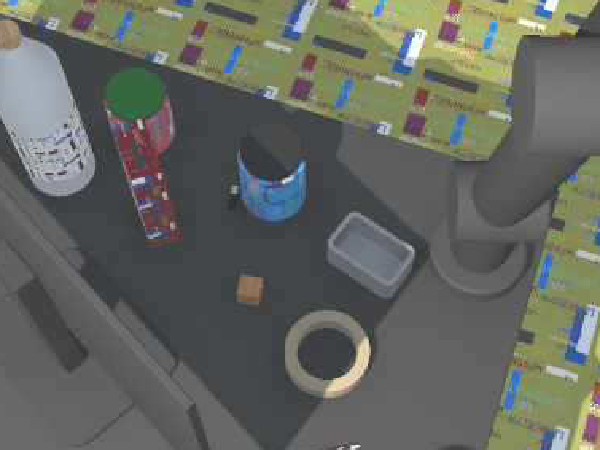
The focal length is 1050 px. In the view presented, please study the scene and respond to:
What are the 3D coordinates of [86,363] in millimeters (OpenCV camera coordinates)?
(-261, 169, 1309)

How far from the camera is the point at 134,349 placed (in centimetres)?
80.9

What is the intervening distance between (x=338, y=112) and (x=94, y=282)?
3.147 ft

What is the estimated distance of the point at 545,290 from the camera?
202.5 centimetres

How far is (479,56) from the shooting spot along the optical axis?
2.257 meters

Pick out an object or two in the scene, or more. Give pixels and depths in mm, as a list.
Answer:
- jar (140, 100): 1357 mm
- block (249, 290): 1331 mm

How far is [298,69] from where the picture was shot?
224.3cm

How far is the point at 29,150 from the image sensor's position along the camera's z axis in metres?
1.310

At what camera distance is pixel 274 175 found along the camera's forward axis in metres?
1.290

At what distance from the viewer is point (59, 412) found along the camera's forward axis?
128.3 cm

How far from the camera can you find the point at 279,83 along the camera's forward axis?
222.7cm

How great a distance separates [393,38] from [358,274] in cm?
105.3

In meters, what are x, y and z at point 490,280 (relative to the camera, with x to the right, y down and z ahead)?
(0.242, 0.071, 1.328)
